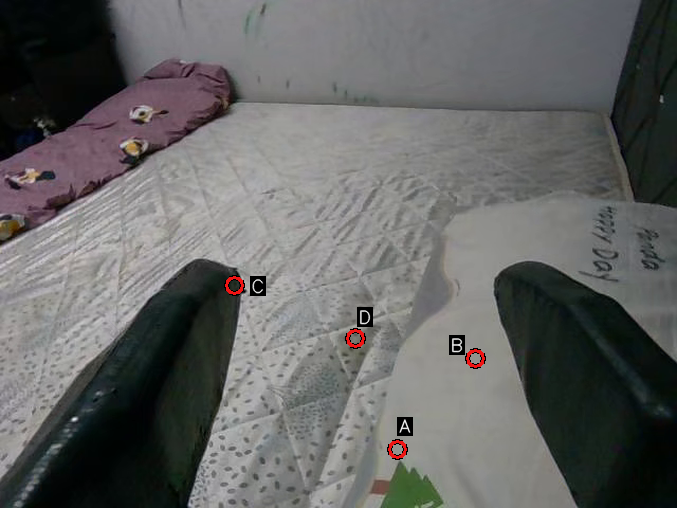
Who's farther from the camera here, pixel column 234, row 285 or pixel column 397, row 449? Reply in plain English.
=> It would be pixel column 397, row 449.
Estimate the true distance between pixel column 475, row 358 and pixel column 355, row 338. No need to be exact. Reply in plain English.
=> About 26 centimetres apart.
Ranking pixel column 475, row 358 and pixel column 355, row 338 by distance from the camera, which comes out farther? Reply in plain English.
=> Pixel column 355, row 338 lies farther out.
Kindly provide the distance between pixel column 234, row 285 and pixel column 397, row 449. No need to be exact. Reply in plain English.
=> Best guess: 29 centimetres.
